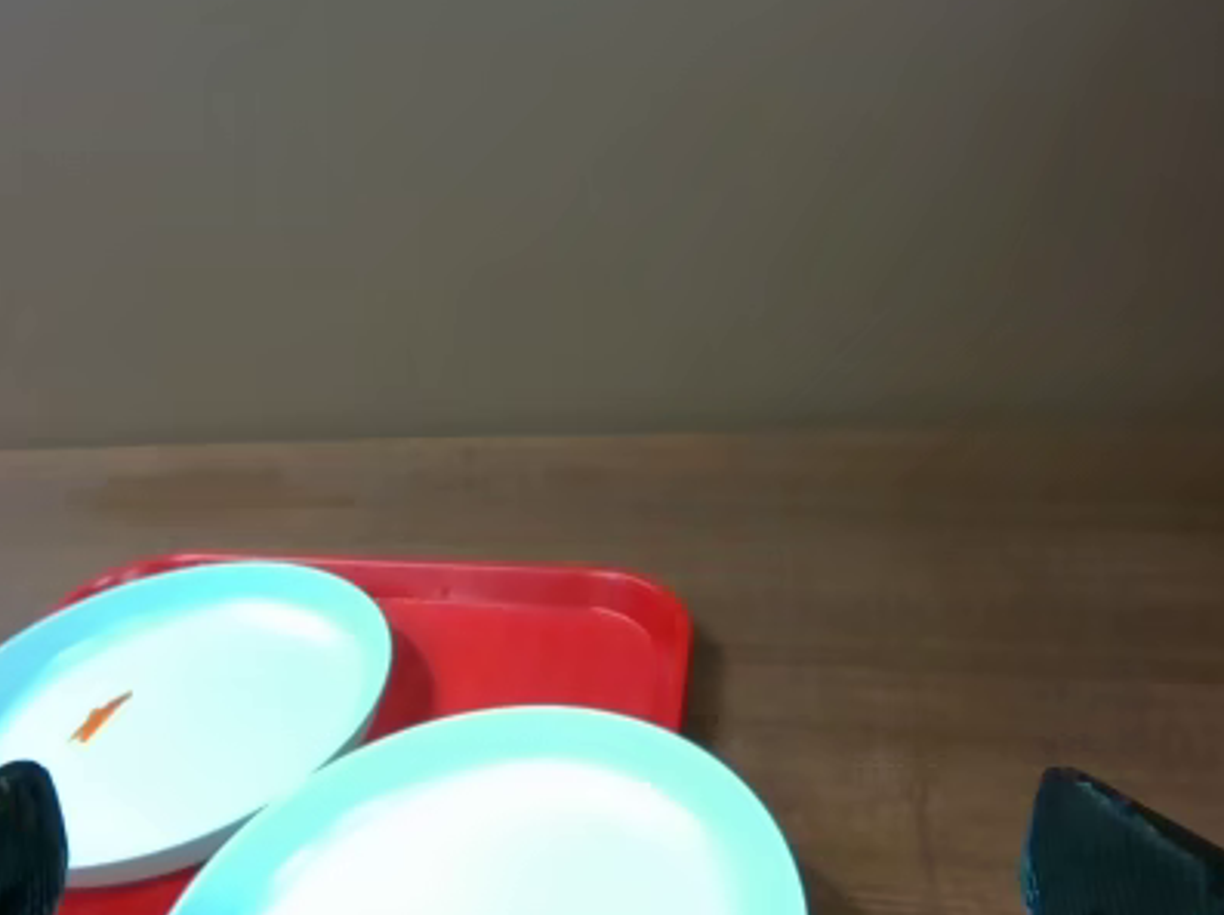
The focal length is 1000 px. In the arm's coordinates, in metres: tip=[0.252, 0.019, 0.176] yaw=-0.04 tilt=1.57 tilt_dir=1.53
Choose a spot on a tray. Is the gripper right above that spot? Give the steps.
Tray: at (553, 620)
Spot straight below the gripper: below the image
Gap right in the image ≈ -0.013 m
Gap up in the image ≈ 0.304 m
Image right, in the arm's axes = (cos(yaw), sin(yaw)) = (cos(-0.04), sin(-0.04)) = (0.999, -0.040)
Image up, in the arm's axes = (-sin(yaw), cos(yaw)) = (0.040, 0.999)
Move = gap right × image right + gap up × image up = -0.013 × (0.999, -0.040) + 0.304 × (0.040, 0.999) = (-0.001, 0.304) m
Goal = tip + move = (0.252, 0.019) + (-0.001, 0.304) = (0.251, 0.323) m
Length of the move = √((-0.001)² + 0.304²) = 0.304 m
Lined up (within 0.02 m)? 0.304 ≥ 0.02, so no
